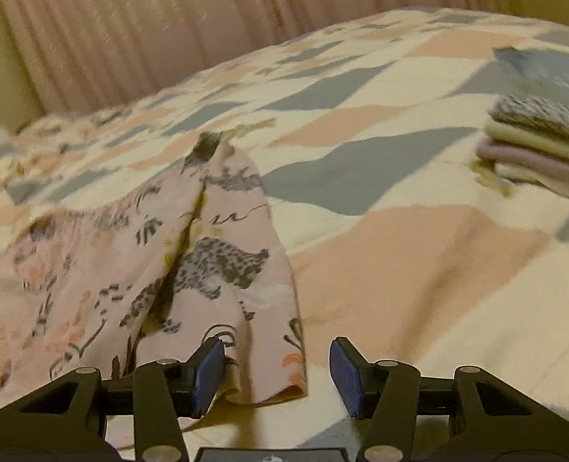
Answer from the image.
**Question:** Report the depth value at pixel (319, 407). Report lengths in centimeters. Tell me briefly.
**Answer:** 15.2 cm or so.

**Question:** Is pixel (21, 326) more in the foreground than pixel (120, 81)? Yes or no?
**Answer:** Yes.

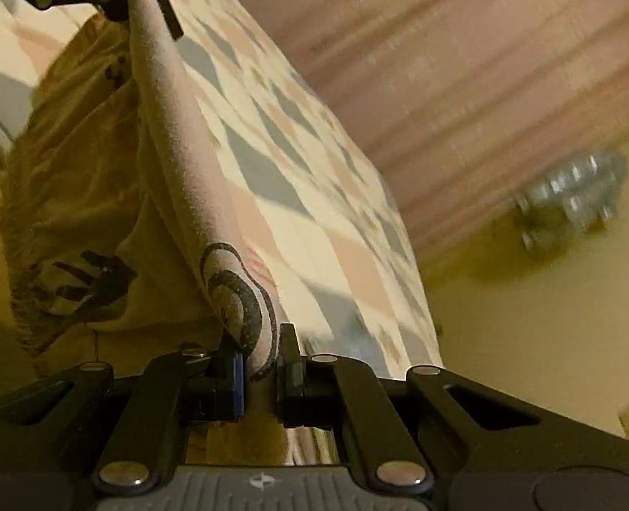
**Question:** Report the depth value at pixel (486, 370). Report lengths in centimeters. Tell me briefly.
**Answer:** 197.6 cm or so.

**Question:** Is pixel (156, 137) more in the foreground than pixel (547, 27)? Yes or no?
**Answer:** Yes.

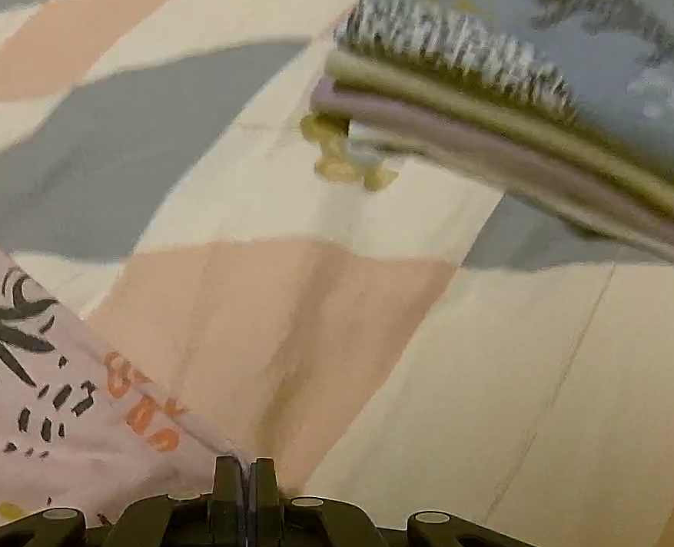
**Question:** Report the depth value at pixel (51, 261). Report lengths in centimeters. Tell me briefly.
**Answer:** 22.8 cm or so.

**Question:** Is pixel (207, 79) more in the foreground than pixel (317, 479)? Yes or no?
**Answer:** No.

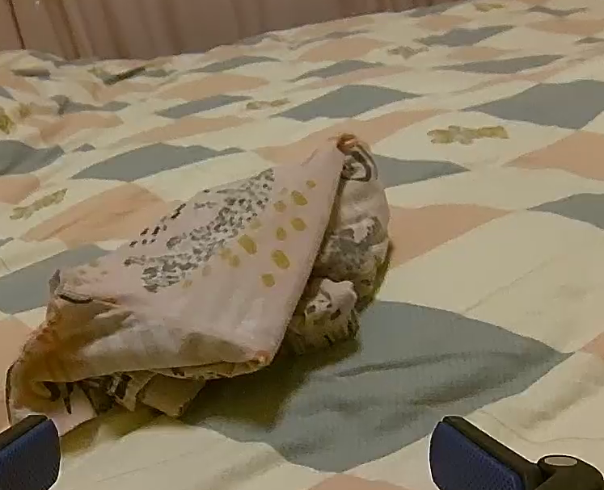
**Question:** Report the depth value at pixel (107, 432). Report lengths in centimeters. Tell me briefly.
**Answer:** 31.3 cm or so.

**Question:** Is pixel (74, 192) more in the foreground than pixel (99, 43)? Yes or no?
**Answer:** Yes.

